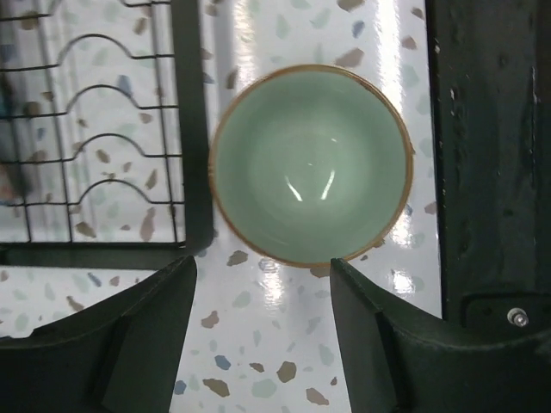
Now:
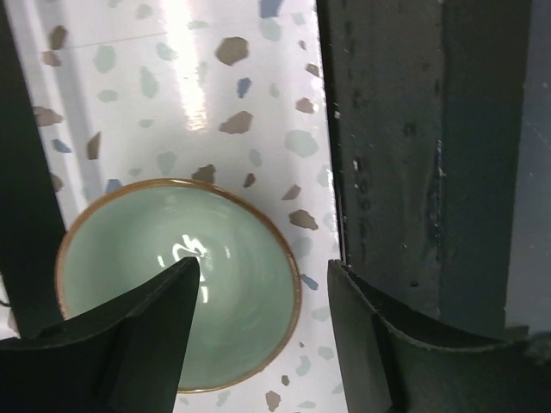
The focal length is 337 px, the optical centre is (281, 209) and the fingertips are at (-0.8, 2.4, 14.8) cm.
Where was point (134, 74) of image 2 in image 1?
[272, 19]
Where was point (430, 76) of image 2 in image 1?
[525, 10]
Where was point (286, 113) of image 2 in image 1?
[393, 49]
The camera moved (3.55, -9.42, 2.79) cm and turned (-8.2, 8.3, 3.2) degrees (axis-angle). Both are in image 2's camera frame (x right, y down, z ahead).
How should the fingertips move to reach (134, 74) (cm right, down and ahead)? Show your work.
Same point in image 1: (272, 19)
Lens distortion: small
Without the rotation = (272, 19) rotated by (8.2, -8.3, -3.2) degrees = (206, -53)
Disparity in y = -53 - 74 = -127 px
Pixels from centre = -53 - 209 = -262 px
Depth = (focal length × move down - pixels from centre × move ahead) / disparity = (337 × (-9.42) - (-262) × 2.79) / (-127) = (-3174.54 - (-730.98)) / (-127) = -2443.56 / (-127) = 19.2 cm
Right of the camera = (x - centre x) × depth / focal length = (134 - 281) × 19.2 / 337 = -8.4 cm
Down from the camera = (y - centre y) × depth / focal length = (74 - 209) × 19.2 / 337 = -7.7 cm
Offset = (right, down, depth) - fingertips = (-8.4, -7.7, 19.2) - (-0.8, 2.4, 14.8) = (-7.6, -10.1, 4.4) cm
Between the fingers? no
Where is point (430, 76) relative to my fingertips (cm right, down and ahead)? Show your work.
Same point in image 1: (525, 10)
Lens distortion: small
Without the rotation = (525, 10) rotated by (8.2, -8.3, -3.2) degrees = (464, -52)
Disparity in y = -52 - 76 = -128 px
Pixels from centre = -52 - 209 = -261 px
Depth = (focal length × move down - pixels from centre × move ahead) / disparity = (337 × (-9.42) - (-261) × 2.79) / (-128) = (-3174.54 - (-728.19)) / (-128) = -2446.35 / (-128) = 19.1 cm
Right of the camera ≈ 8.6 cm
Down from the camera ≈ -7.6 cm
Offset = (right, down, depth) - fingertips = (8.6, -7.6, 19.1) - (-0.8, 2.4, 14.8) = (9.4, -10.0, 4.3) cm
Between the fingers? no
